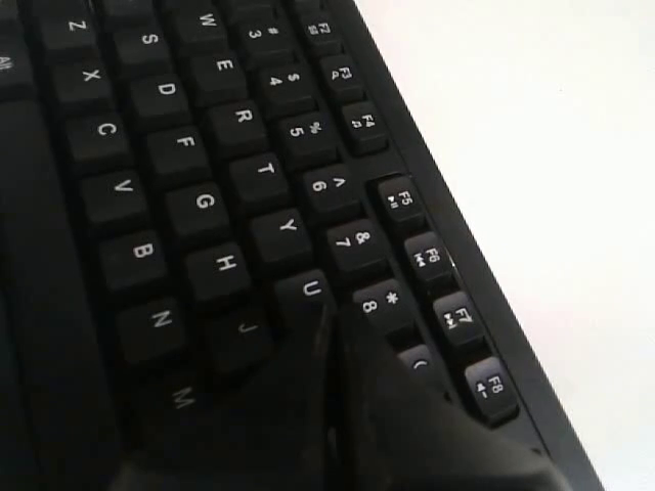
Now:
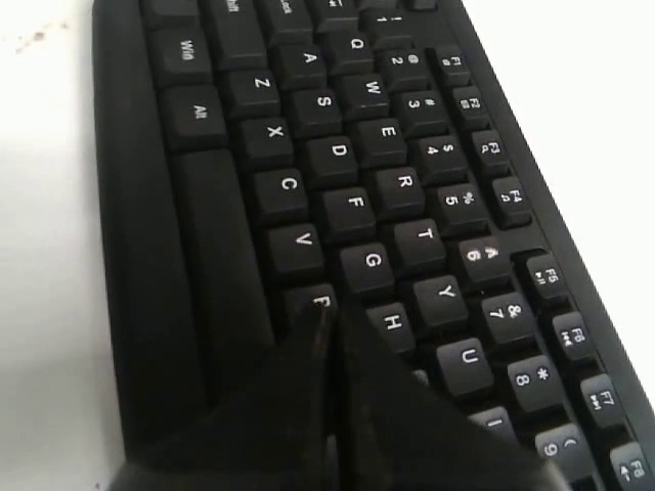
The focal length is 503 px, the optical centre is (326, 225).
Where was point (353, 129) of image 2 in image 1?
[184, 67]
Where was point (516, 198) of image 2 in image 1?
[368, 123]
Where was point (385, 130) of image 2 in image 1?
[221, 64]
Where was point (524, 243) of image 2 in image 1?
[378, 170]
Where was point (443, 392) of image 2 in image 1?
[282, 328]
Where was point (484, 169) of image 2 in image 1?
[335, 95]
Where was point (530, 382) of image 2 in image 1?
[378, 307]
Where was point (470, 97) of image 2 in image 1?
[319, 22]
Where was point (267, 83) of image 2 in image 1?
[83, 25]
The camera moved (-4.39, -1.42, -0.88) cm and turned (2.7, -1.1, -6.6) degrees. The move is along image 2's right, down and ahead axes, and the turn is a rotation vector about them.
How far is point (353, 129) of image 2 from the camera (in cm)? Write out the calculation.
Same point in image 1: (184, 67)
Lens distortion: small
Without the rotation = (184, 67) rotated by (-2.7, 1.1, 6.6) degrees = (214, 79)
Disparity in x = 214 - 353 = -139 px
Pixels from centre = 214 - 326 = -112 px
Depth = (focal length · move right - pixels from centre · move ahead) / disparity = (503 · (-4.39) - (-112) · (-0.88)) / (-139) = (-2208.17 - 98.56) / (-139) = -2306.73 / (-139) = 16.6 cm
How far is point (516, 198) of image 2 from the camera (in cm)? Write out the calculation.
Same point in image 1: (368, 123)
Lens distortion: small
Without the rotation = (368, 123) rotated by (-2.7, 1.1, 6.6) degrees = (387, 153)
Disparity in x = 387 - 516 = -129 px
Pixels from centre = 387 - 326 = 61 px
Depth = (focal length · move right - pixels from centre · move ahead) / disparity = (503 · (-4.39) - 61 · (-0.88)) / (-129) = (-2208.17 - (-53.68)) / (-129) = -2154.49 / (-129) = 16.7 cm
